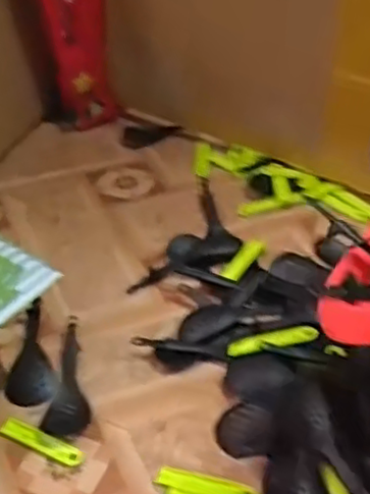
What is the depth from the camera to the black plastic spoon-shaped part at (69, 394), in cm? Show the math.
Edge pixels: (76, 319), (46, 433)
Real size parallel to the image plane ≈ 10.2 cm
Size in the image = √((76 - 46)² + (433 - 319)²) = 118 px
Focal length ≈ 700 px
Depth = focal length × real size / size in the image = 700 × 10.2 / 118 = 60.5 cm
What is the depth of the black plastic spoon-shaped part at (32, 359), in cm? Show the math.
Edge pixels: (40, 299), (9, 402)
Real size parallel to the image plane ≈ 9.7 cm
Size in the image = √((40 - 9)² + (402 - 299)²) = 108 px
Depth = focal length × real size / size in the image = 700 × 9.7 / 108 = 62.9 cm
